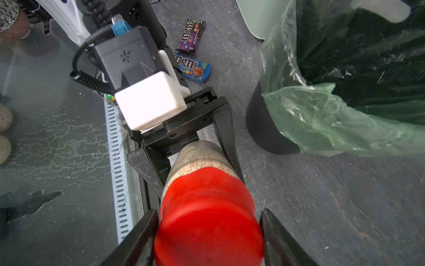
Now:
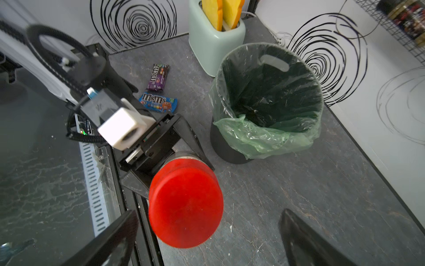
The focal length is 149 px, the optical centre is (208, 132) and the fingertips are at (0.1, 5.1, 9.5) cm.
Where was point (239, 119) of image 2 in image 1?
[324, 89]
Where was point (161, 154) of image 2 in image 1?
[183, 136]
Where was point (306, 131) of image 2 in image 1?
out of view
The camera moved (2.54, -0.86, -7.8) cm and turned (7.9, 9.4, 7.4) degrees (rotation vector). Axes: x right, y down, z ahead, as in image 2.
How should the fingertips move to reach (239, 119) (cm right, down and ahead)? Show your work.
Match in image 1: (324, 89)
Lens distortion: small
Without the rotation = (324, 89) rotated by (-7.9, -9.4, -7.4) degrees = (282, 102)
Disparity in x = 282 - 239 = 43 px
Pixels from centre = 282 - 208 = 74 px
Depth = (focal length * move right - pixels from centre * move ahead) / disparity = (149 * 2.54 - 74 * (-7.8)) / 43 = (378.46 - (-577.2)) / 43 = 955.66 / 43 = 22.2 cm
Right of the camera ~ 4.7 cm
Down from the camera ~ -1.8 cm
From the fingertips = (right, down, depth) - fingertips = (4.7, -1.8, 22.2) - (0.1, 5.1, 9.5) = (4.6, -6.9, 12.7) cm
Between the fingers? no
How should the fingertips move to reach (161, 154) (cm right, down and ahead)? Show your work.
Match in image 1: (183, 136)
Lens distortion: small
Without the rotation = (183, 136) rotated by (-7.9, -9.4, -7.4) degrees = (159, 162)
Disparity in y = 162 - 154 = 8 px, too small to triangulate
Depth ~ 23.0 cm
Right of the camera ~ -7.2 cm
Down from the camera ~ 3.2 cm
From the fingertips = (right, down, depth) - fingertips = (-7.2, 3.2, 23.0) - (0.1, 5.1, 9.5) = (-7.3, -1.9, 13.5) cm
Between the fingers? no
